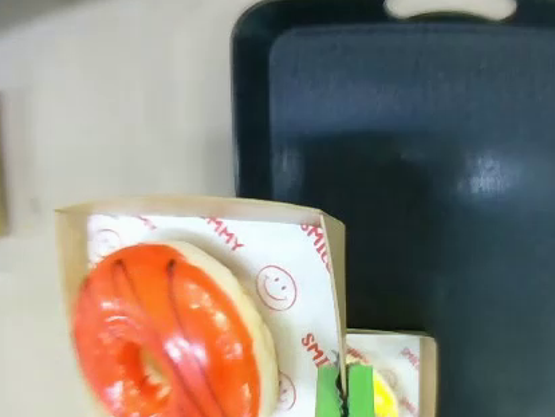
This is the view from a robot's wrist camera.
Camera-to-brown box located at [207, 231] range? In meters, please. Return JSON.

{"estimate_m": 0.160}

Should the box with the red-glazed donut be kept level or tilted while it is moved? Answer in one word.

Level

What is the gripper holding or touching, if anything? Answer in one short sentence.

The green-tipped gripper is at the side wall of the cardboard box with the red-glazed donut and seems to be gripping it.

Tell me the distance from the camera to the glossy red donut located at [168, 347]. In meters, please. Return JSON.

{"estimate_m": 0.146}

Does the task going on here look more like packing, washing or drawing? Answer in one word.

Packing

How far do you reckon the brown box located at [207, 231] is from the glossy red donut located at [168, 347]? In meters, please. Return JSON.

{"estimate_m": 0.040}

